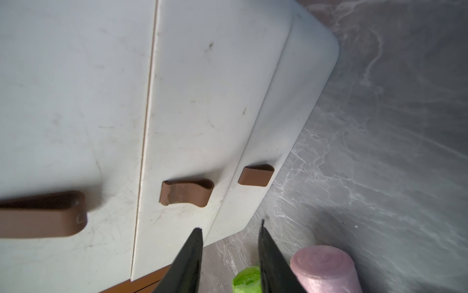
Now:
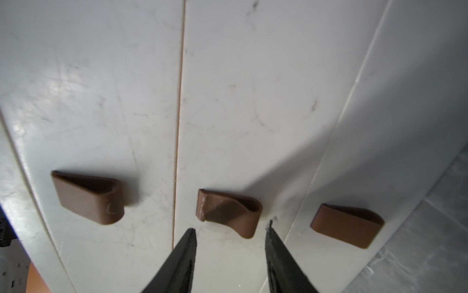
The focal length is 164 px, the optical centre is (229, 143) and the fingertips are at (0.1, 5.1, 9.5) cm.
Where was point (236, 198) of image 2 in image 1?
[194, 181]
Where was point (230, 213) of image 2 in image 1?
[189, 193]
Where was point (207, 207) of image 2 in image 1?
[171, 194]
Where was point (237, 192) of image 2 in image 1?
[193, 176]
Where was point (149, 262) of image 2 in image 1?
[110, 254]
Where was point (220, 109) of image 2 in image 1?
[182, 118]
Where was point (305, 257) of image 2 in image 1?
[235, 203]
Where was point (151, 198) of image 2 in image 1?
[116, 197]
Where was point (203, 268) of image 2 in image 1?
[162, 240]
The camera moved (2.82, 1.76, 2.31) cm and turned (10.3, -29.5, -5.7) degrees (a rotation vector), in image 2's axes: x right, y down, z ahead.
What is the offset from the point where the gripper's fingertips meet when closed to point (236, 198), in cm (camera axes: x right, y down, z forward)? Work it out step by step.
Same point in image 1: (194, 181)
Lens distortion: small
With the camera's turn undone = (194, 181) rotated by (-10.3, 29.5, 5.7) degrees = (276, 216)
Disparity in x = 276 − 236 = 40 px
Pixels from centre = 276 − 229 = 47 px
Depth = (focal length × move right − pixels from centre × move ahead) ÷ disparity = (164 × 2.82 − 47 × 2.31) ÷ 40 = (462.48 − 108.57) ÷ 40 = 353.91 ÷ 40 = 8.8 cm
Right of the camera ≈ 0.4 cm
Down from the camera ≈ 2.7 cm
Offset = (right, down, depth) − fingertips = (0.4, 2.7, 8.8) − (0.1, 5.1, 9.5) = (0.3, -2.4, -0.7) cm
Between the fingers? no
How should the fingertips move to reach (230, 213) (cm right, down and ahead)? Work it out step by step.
Same point in image 1: (189, 193)
Lens distortion: small
With the camera's turn undone = (189, 193) rotated by (-10.3, 29.5, 5.7) degrees = (269, 228)
Disparity in x = 269 − 230 = 39 px
Pixels from centre = 269 − 229 = 40 px
Depth = (focal length × move right − pixels from centre × move ahead) ÷ disparity = (164 × 2.82 − 40 × 2.31) ÷ 39 = (462.48 − 92.4) ÷ 39 = 370.08 ÷ 39 = 9.5 cm
Right of the camera ≈ 0.1 cm
Down from the camera ≈ 3.8 cm
Offset = (right, down, depth) − fingertips = (0.1, 3.8, 9.5) − (0.1, 5.1, 9.5) = (0.0, -1.3, 0.0) cm
Between the fingers? maybe
